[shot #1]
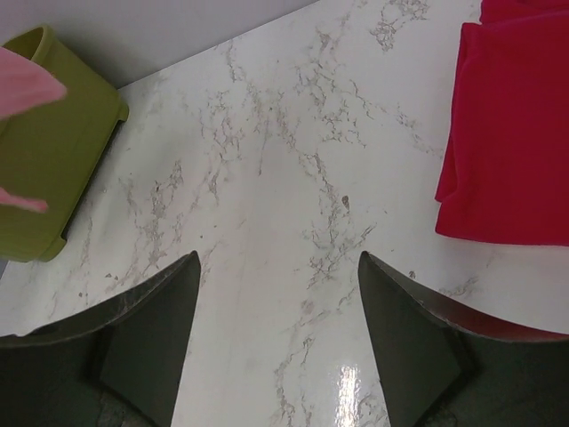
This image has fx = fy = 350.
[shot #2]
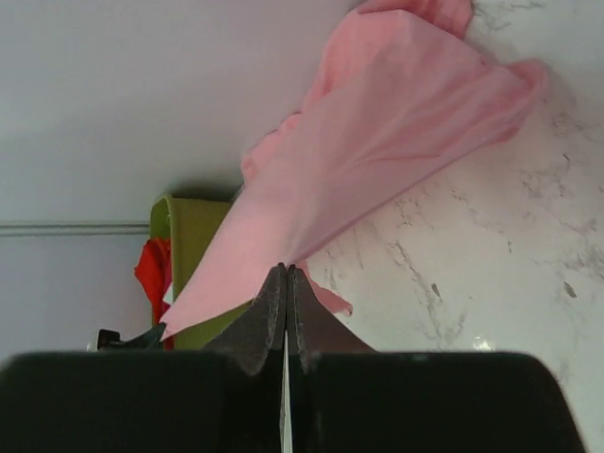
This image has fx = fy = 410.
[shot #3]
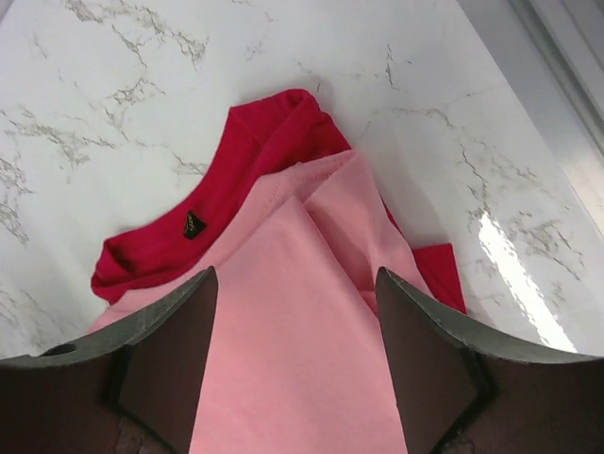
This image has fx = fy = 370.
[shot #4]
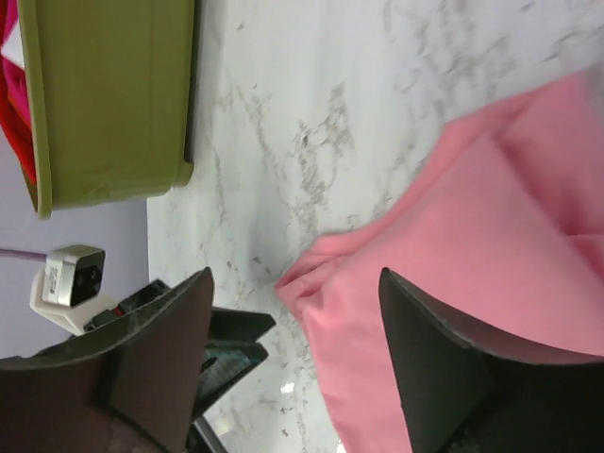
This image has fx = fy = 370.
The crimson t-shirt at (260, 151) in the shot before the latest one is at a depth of 0.209 m.
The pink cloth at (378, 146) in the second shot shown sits 0.324 m from the camera.
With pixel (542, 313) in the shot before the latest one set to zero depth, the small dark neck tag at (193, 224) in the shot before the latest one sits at 0.055 m.
